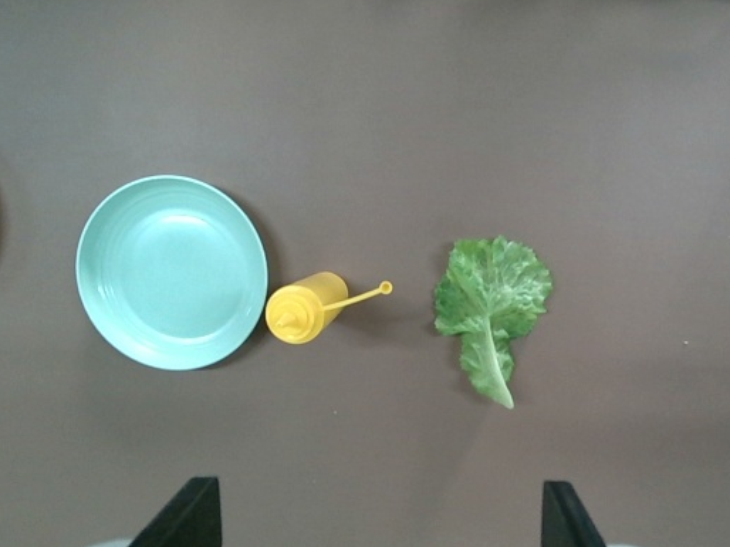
<question>For a 500 mm opening, is the mint plate at [172, 272] narrow enough? (yes/no)</question>
<answer>Yes</answer>
<question>Looking at this photo, is the lettuce at [493, 299] or the bottle at [307, 310] farther from where the picture was taken?</question>
<answer>The lettuce</answer>
